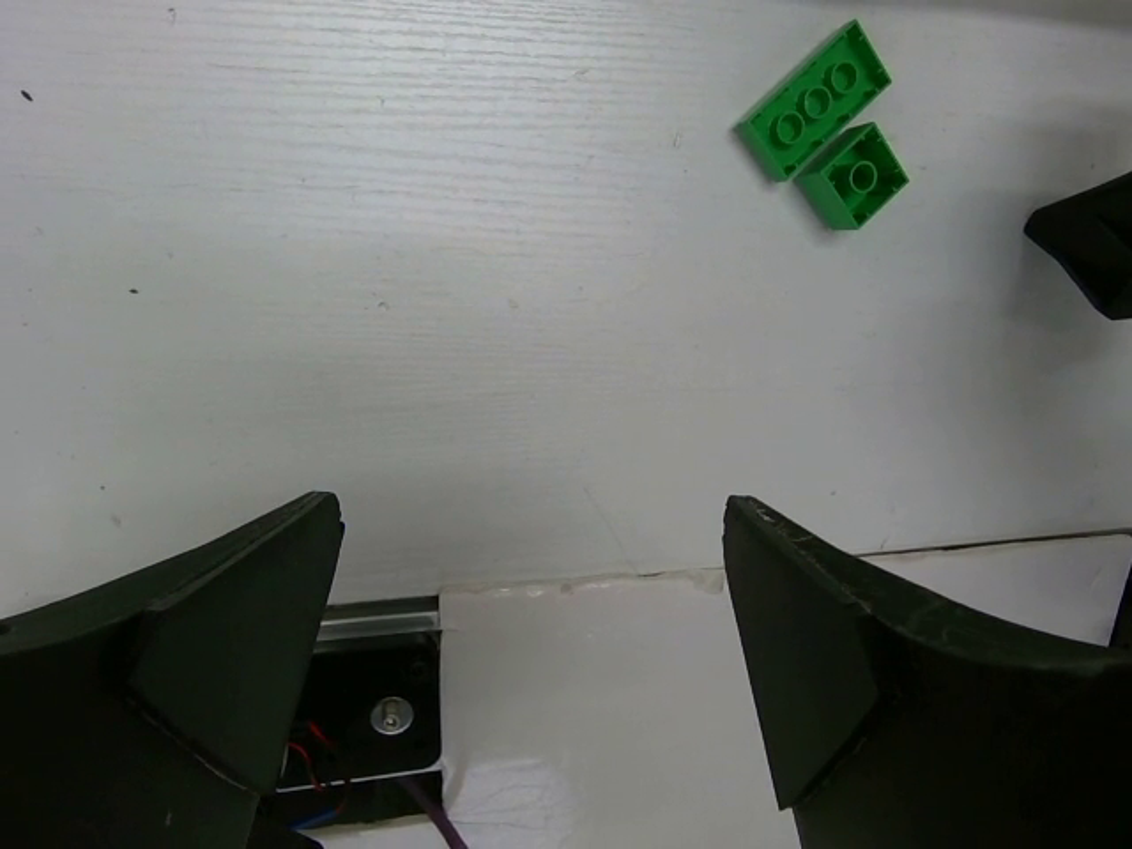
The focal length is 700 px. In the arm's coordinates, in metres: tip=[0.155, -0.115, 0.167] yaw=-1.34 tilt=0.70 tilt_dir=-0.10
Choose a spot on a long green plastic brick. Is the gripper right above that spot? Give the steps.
Long green plastic brick: pixel (842, 78)
Going straight down, the gripper lands at: (446, 387)
Offset right in the image ≈ 0.173 m
Offset up in the image ≈ 0.130 m
Image right, in the arm's axes = (cos(yaw), sin(yaw)) = (cos(-1.34), sin(-1.34)) = (0.229, -0.973)
Image up, in the arm's axes = (-sin(yaw), cos(yaw)) = (0.973, 0.229)
Move = offset right · image right + offset up · image up = 0.173 · (0.229, -0.973) + 0.130 · (0.973, 0.229) = (0.166, -0.139) m
New position = tip + move = (0.155, -0.115) + (0.166, -0.139) = (0.321, -0.254) m
Distance to move = √(0.166² + (-0.139)²) = 0.217 m
Lined up (within 0.02 m)? 0.217 ≥ 0.02, so no
